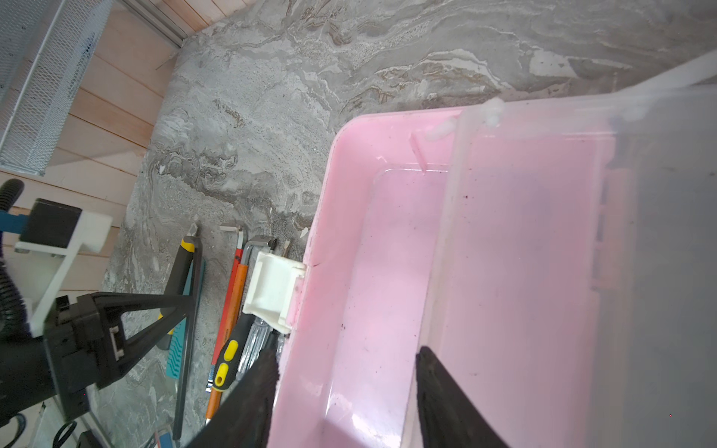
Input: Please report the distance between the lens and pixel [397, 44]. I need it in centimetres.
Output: 27.4 cm
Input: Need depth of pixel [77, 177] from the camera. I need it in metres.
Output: 0.517 m
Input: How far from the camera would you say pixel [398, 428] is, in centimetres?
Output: 18.6 cm
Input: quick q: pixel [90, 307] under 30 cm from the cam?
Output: yes
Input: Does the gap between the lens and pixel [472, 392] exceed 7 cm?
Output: yes
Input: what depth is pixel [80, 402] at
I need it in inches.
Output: 7.1 in
